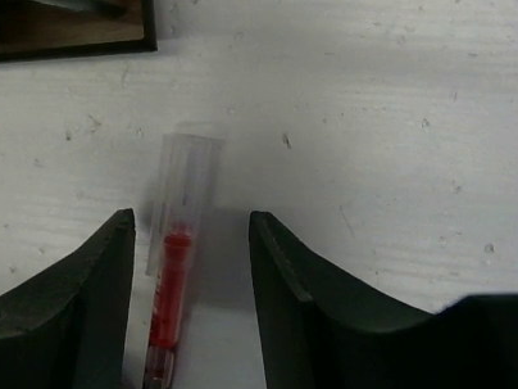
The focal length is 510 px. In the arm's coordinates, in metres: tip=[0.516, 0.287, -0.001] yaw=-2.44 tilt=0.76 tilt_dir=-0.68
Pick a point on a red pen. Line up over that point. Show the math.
Red pen: at (186, 166)
Where the gripper would land: (195, 221)
Gap right in the picture ≈ -0.003 m
Gap up in the picture ≈ 0.017 m
Picture right, in the arm's axes = (cos(yaw), sin(yaw)) = (cos(-2.44), sin(-2.44)) = (-0.764, -0.645)
Picture up, in the arm's axes = (-sin(yaw), cos(yaw)) = (0.645, -0.764)
Move = gap right × picture right + gap up × picture up = -0.003 × (-0.764, -0.645) + 0.017 × (0.645, -0.764) = (0.013, -0.011) m
Goal = tip + move = (0.516, 0.287) + (0.013, -0.011) = (0.529, 0.276) m
Distance to move = √(0.013² + (-0.011)²) = 0.017 m
Lined up before the move (within 0.02 m)? 0.017 < 0.02, so yes
